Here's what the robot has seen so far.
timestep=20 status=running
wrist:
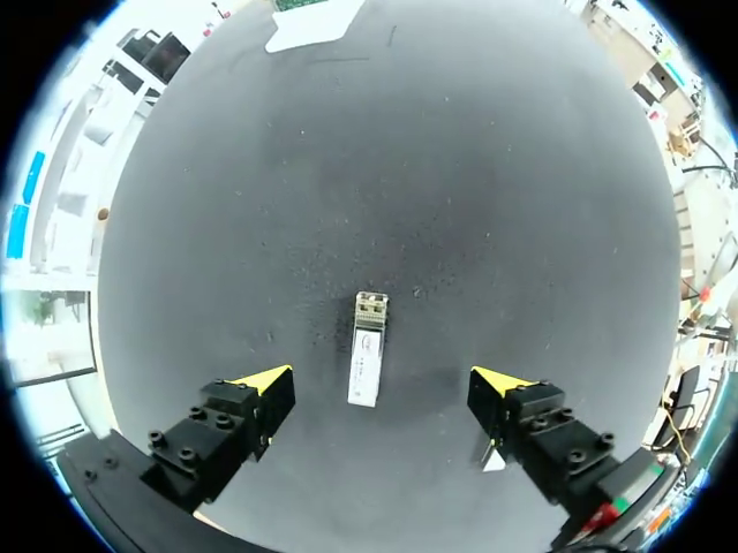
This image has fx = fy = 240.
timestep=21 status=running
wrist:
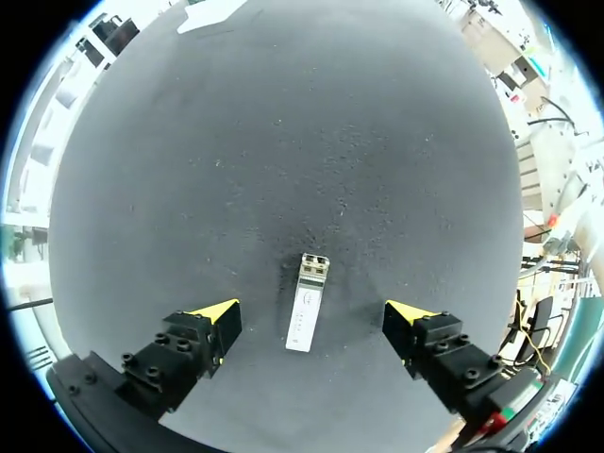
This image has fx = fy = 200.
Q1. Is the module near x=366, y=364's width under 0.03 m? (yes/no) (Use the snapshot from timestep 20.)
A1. Yes

